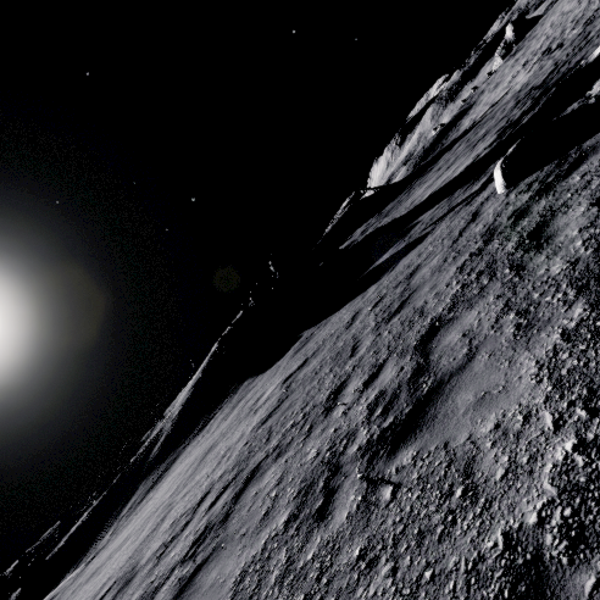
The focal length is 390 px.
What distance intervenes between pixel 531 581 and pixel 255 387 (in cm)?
1316

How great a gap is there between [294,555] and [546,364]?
10.5 ft

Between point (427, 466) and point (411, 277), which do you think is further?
point (411, 277)

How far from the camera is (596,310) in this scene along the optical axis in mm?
3526

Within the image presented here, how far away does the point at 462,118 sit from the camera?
72.4m

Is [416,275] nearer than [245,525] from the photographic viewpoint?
No

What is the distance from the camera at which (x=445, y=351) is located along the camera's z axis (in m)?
5.17

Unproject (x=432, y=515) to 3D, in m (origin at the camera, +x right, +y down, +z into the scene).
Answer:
(1.04, 1.67, 3.25)

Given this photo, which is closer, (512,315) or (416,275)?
(512,315)

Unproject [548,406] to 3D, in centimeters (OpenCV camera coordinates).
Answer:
(193, 81, 314)

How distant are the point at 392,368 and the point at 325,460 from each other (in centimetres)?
167

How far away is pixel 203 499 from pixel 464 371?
267 inches

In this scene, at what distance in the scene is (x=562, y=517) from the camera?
2427mm

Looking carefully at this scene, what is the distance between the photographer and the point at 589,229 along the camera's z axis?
4.71 metres

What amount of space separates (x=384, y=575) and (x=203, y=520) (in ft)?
18.0

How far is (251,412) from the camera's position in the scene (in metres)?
11.8

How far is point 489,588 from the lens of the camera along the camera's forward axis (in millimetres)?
2466

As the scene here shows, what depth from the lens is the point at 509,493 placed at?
284 centimetres

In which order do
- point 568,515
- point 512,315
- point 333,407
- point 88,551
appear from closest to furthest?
point 568,515 < point 512,315 < point 333,407 < point 88,551

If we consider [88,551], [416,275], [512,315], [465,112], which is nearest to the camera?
[512,315]

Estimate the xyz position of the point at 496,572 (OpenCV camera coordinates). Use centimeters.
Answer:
(118, 161, 250)

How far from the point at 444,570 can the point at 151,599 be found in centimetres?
590

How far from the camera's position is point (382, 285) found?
1149 centimetres
